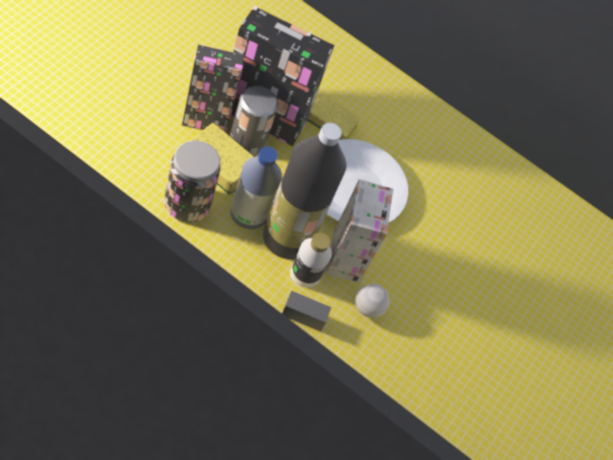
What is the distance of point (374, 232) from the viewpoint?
160.0 cm

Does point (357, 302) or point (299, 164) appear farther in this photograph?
point (357, 302)

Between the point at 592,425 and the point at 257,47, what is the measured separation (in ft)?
2.776

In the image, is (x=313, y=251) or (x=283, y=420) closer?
(x=283, y=420)

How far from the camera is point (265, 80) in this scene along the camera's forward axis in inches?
68.71

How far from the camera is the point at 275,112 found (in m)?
1.745

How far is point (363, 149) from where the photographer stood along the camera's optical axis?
186.7 centimetres

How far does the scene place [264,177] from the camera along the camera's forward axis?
1.629m

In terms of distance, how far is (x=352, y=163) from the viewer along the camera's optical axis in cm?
186.1

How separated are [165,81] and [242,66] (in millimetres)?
195

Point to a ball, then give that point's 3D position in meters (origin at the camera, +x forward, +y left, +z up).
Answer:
(372, 301), at (1.661, -0.108, -0.117)

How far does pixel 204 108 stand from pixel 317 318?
16.90 inches

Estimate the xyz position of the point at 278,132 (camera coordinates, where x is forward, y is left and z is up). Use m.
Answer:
(1.840, 0.051, 0.177)

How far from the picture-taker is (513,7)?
10.682 feet

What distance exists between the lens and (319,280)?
5.612ft

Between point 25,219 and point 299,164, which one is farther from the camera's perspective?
point 299,164

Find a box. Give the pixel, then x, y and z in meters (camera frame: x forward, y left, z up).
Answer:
(360, 230), at (1.602, -0.086, -0.001)

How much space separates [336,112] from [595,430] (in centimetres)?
72.7

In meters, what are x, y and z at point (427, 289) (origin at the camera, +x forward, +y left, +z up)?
(1.759, -0.211, -0.104)
